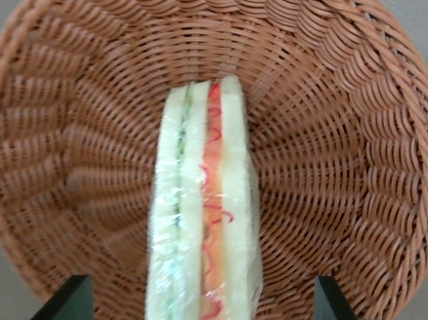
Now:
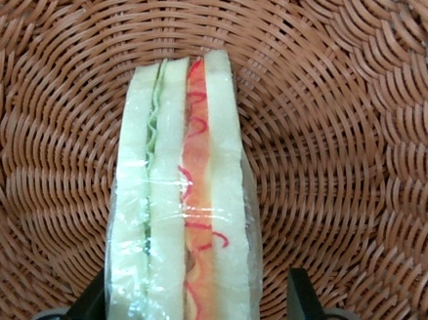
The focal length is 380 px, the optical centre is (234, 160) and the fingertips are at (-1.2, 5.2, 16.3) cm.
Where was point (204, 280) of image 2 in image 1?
[215, 243]
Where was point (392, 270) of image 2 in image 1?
[373, 239]
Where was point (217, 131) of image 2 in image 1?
[228, 138]
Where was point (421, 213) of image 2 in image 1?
[392, 193]
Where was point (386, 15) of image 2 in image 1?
[356, 46]
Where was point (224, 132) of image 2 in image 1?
[233, 139]
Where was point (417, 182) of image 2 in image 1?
[389, 170]
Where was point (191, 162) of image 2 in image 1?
[208, 161]
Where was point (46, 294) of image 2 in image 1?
[100, 268]
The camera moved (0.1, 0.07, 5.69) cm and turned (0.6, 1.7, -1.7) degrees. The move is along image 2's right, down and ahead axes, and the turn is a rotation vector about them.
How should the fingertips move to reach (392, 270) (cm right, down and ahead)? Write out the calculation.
In image 1: (373, 239)
Lens distortion: small
Without the rotation = (373, 239) rotated by (-0.6, -1.7, 1.7) degrees = (358, 246)
Parallax in x = 358 - 392 = -34 px
Pixels from centre = 358 - 234 = 124 px
Depth = (focal length * move right - pixels from centre * move ahead) / parallax = (380 * 0.1 - 124 * 5.69) / (-34) = (38 - 705.56) / (-34) = -667.56 / (-34) = 19.6 cm
Right of the camera = (x - centre x) * depth / focal length = (392 - 234) * 19.6 / 380 = 8.1 cm
Down from the camera = (y - centre y) * depth / focal length = (270 - 160) * 19.6 / 380 = 5.7 cm
Offset = (right, down, depth) - fingertips = (8.1, 5.7, 19.6) - (-1.2, 5.2, 16.3) = (9.3, 0.5, 3.3) cm
Would closing now pinch that exact spot? no
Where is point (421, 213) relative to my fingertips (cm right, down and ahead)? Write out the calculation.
In image 1: (392, 193)
Lens distortion: small
Without the rotation = (392, 193) rotated by (-0.6, -1.7, 1.7) degrees = (378, 201)
Parallax in x = 378 - 421 = -43 px
Pixels from centre = 378 - 234 = 144 px
Depth = (focal length * move right - pixels from centre * move ahead) / parallax = (380 * 0.1 - 144 * 5.69) / (-43) = (38 - 819.36) / (-43) = -781.36 / (-43) = 18.2 cm
Right of the camera = (x - centre x) * depth / focal length = (421 - 234) * 18.2 / 380 = 9.0 cm
Down from the camera = (y - centre y) * depth / focal length = (213 - 160) * 18.2 / 380 = 2.5 cm
Offset = (right, down, depth) - fingertips = (9.0, 2.5, 18.2) - (-1.2, 5.2, 16.3) = (10.2, -2.7, 1.9) cm
Would closing now pinch that exact spot? no
